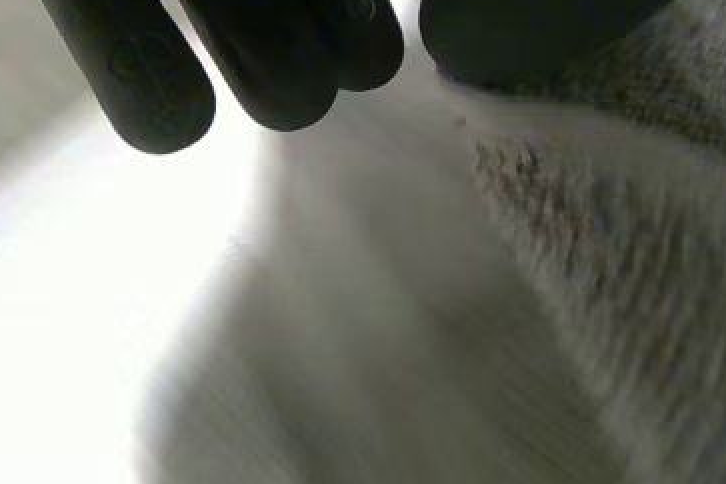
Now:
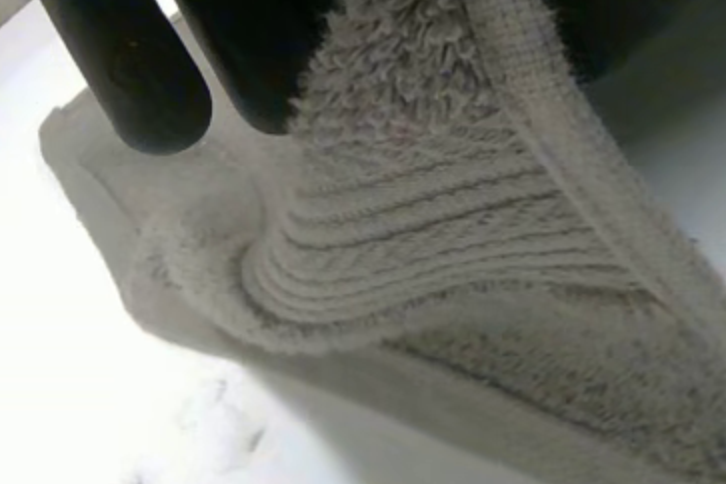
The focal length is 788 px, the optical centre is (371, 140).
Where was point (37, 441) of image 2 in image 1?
out of view
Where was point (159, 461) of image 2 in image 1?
out of view
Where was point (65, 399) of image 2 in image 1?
out of view
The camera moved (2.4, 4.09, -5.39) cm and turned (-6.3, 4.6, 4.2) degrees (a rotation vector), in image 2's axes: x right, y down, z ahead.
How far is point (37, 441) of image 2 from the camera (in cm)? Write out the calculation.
In image 1: out of view, so can't triangulate
Depth by eye: about 25.0 cm
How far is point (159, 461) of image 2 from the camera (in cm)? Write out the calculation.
In image 1: out of view, so can't triangulate
Depth by eye: about 21.3 cm
